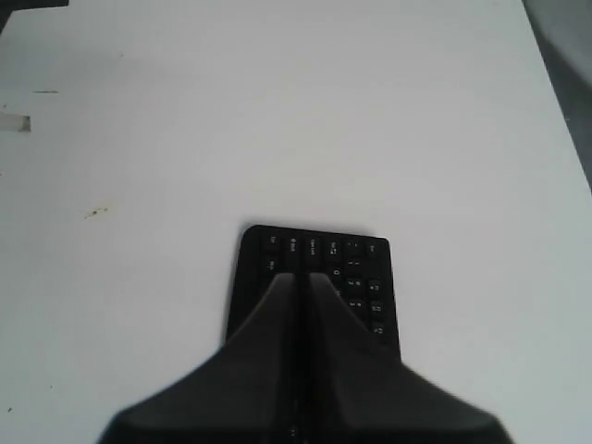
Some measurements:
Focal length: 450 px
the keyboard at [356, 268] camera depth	414 millimetres
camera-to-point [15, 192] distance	403 millimetres
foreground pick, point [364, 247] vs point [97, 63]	point [364, 247]
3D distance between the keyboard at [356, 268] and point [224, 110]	225 millimetres
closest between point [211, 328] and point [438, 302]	point [211, 328]
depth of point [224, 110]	498 millimetres
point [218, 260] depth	412 millimetres
